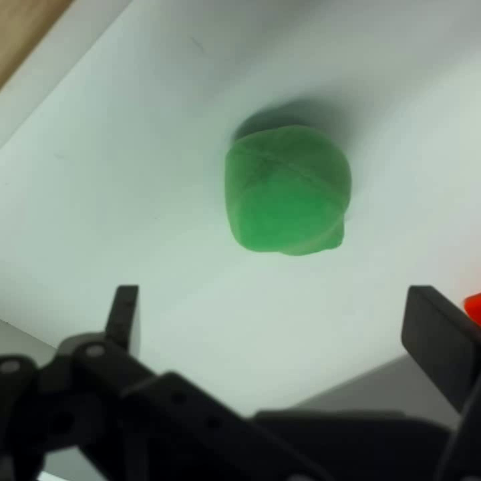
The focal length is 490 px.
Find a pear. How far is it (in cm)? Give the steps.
Location: (288, 191)
Opposite edges: (287, 124), (287, 254)
Apparent size = 254 - 124 = 130 px
True size ~ 6.5 cm
Distance = focal length * true size / apparent size = 490 * 6.5 / 130 = 24.5 cm
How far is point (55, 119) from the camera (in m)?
0.256
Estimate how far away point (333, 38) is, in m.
0.231
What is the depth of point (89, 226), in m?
0.304
